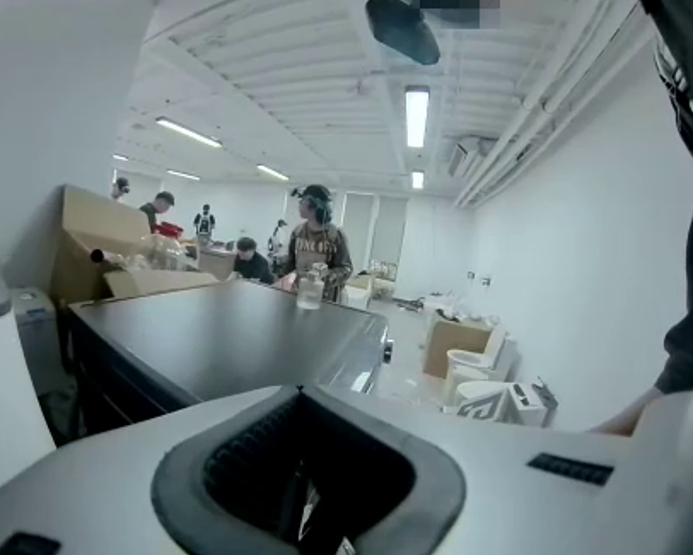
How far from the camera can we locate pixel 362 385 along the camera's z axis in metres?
0.36

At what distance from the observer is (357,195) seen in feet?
15.73

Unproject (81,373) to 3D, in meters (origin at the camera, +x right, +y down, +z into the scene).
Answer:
(-0.500, 0.200, 0.324)

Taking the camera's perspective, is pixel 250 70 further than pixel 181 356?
Yes

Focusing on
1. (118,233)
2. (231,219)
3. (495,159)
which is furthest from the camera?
(231,219)

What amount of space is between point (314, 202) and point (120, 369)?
1498 mm

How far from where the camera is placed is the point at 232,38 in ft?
4.79

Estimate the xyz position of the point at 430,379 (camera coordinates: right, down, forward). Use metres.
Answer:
(0.979, 1.163, 2.840)

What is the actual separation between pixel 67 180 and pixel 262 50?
6.199ft

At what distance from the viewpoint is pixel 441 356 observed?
2.92 m

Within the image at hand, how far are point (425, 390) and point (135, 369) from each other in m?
2.83

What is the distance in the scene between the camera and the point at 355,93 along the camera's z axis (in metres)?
1.76

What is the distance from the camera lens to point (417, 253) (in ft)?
15.62

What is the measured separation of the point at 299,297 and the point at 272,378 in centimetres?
36.8

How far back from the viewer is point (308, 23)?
1359 mm

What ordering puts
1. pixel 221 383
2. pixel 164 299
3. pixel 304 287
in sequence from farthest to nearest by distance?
pixel 304 287 > pixel 164 299 > pixel 221 383

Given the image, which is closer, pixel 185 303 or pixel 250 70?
pixel 185 303

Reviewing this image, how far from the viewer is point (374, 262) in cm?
491.6

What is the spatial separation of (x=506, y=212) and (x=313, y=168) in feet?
10.83

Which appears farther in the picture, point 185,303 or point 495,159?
point 495,159

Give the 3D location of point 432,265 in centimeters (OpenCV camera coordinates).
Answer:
(159.9, -21.0, 473.5)

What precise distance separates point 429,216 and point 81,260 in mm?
4834

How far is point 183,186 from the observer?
170.86 inches
